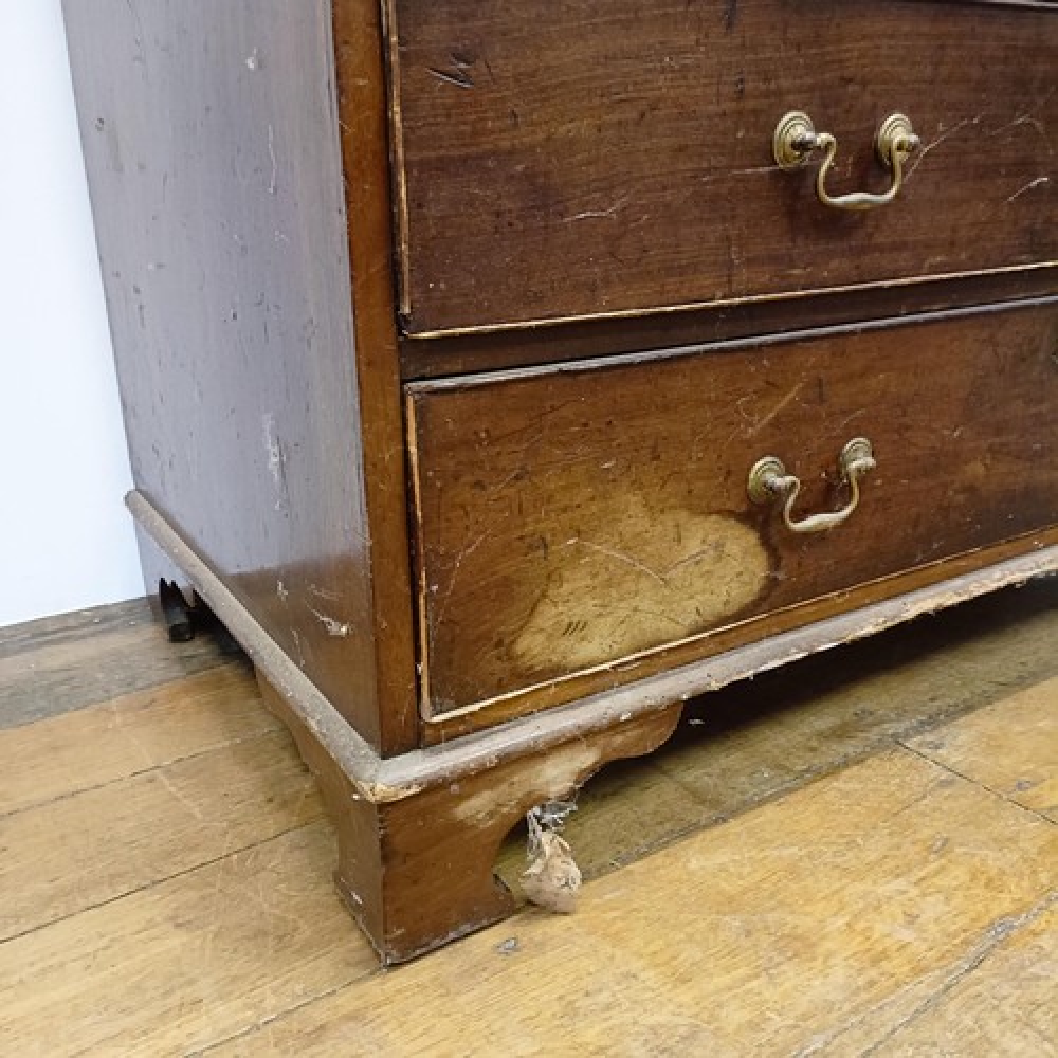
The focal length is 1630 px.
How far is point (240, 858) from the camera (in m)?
1.256
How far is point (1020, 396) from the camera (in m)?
1.365
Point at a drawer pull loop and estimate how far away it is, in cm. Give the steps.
Location: (809, 140)
Edge pixels: (773, 147), (902, 163)
Size in the image = √((902 - 773)² + (163 - 147)²) = 130 px
Real size ≈ 9.0 cm
Distance from the camera = focal length · real size / size in the image = 1630 · 9.0 / 130 = 112.8 cm
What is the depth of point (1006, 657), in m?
1.563
